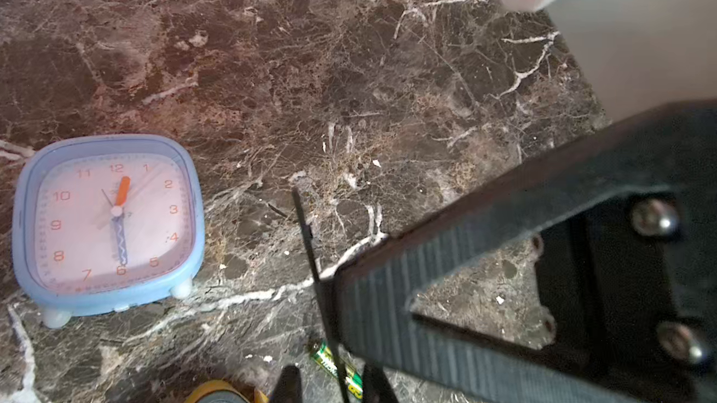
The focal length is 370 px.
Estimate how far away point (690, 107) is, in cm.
6.9
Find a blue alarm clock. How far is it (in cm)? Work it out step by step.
Location: (107, 236)
Edge pixels: (85, 137), (126, 309)
Size in pixels = √((126 − 85)² + (309 − 137)²) = 177 px
Physical size ≈ 9.5 cm
Depth = focal length × physical size / size in pixels = 370 × 9.5 / 177 = 19.9 cm
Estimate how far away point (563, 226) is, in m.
0.093
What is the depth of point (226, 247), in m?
0.259
